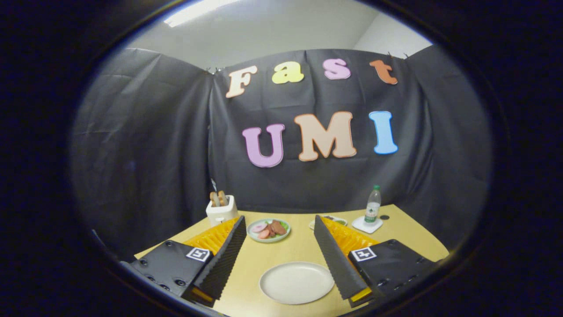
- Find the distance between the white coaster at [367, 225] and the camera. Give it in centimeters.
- The white coaster at [367, 225] sits about 53.4cm away.
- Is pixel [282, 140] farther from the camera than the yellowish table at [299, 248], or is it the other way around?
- My answer is pixel [282, 140].
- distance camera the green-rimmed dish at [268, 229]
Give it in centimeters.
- Close to 58.0cm.
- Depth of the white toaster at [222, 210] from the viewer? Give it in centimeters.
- 50.3cm.
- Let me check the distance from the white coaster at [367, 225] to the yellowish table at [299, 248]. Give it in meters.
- roughly 0.340m
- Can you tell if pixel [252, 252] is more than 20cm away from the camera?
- yes
